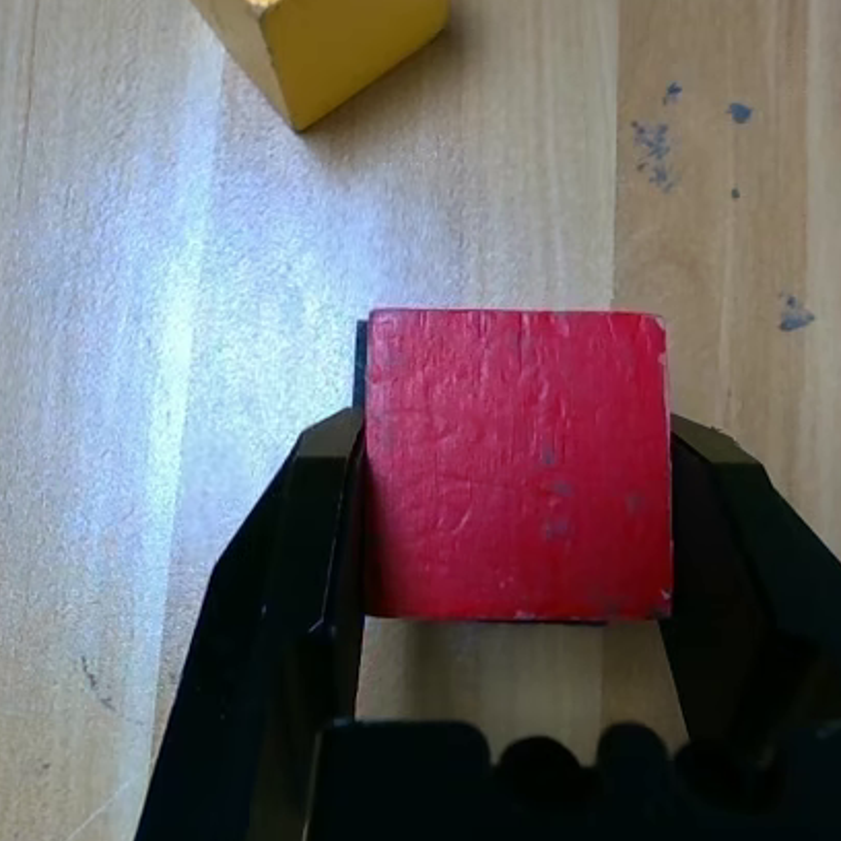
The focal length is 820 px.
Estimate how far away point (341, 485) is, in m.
0.099
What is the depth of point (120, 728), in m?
0.147
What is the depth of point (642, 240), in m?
0.164
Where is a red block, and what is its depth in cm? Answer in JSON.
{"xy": [518, 464], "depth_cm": 11.0}
